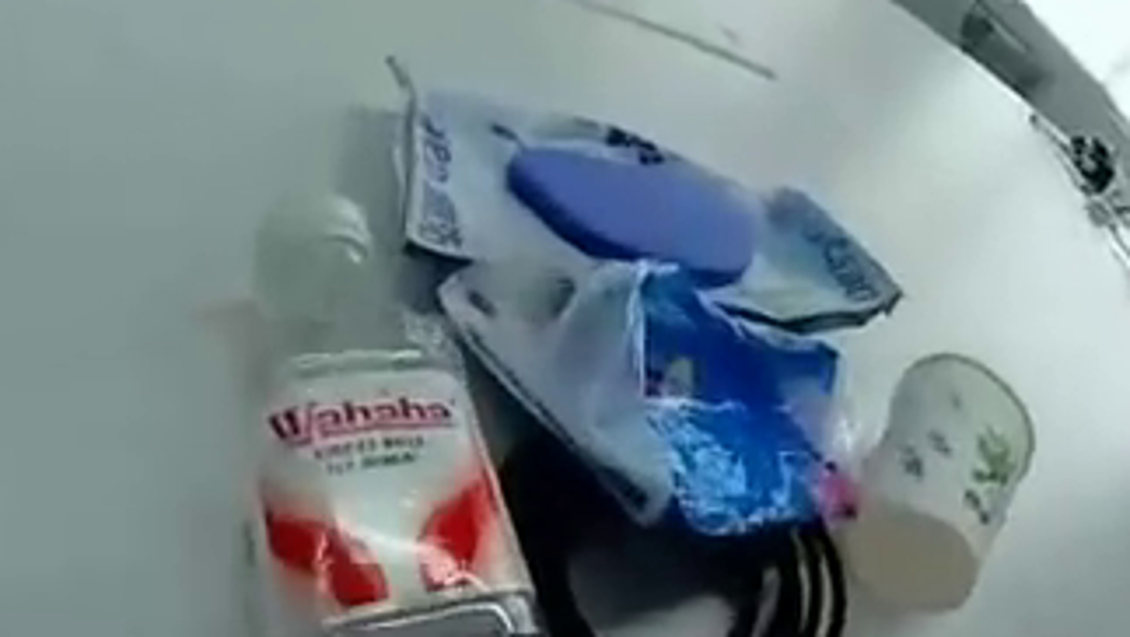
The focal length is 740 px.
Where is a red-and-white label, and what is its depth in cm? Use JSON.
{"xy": [383, 498], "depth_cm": 13.1}
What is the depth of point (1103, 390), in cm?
52.6
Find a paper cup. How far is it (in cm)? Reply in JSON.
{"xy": [949, 463], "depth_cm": 22.7}
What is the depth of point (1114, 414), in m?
0.511
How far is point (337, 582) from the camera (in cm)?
12.2
